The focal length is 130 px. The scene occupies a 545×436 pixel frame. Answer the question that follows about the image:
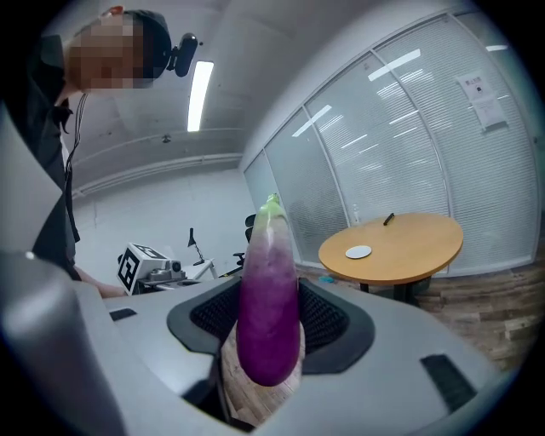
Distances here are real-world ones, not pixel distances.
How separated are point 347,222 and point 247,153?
101.77 inches

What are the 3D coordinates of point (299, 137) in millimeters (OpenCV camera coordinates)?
(389, -1148, 1677)

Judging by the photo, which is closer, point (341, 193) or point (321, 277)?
point (341, 193)

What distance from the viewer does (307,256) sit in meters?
2.228

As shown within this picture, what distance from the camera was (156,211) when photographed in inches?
91.98

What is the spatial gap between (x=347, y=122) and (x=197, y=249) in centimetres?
246.0

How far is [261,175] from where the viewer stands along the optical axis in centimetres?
270.7

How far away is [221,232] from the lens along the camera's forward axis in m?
2.964

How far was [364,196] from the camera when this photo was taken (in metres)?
1.214

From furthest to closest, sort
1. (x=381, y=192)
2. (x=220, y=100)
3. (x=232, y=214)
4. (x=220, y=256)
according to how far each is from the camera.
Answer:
(x=232, y=214), (x=220, y=256), (x=220, y=100), (x=381, y=192)

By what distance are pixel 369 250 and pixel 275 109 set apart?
92.86 inches

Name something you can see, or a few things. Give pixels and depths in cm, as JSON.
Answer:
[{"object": "eggplant", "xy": [270, 307], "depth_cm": 7.4}]

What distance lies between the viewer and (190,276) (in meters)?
1.115

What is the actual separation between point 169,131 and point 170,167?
80.4cm

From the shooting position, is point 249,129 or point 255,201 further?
point 255,201

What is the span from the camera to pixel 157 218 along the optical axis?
2333 millimetres

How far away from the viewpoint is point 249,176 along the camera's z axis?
10.162 ft

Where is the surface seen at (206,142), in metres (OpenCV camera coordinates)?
(-1.654, -1.852, 2.757)
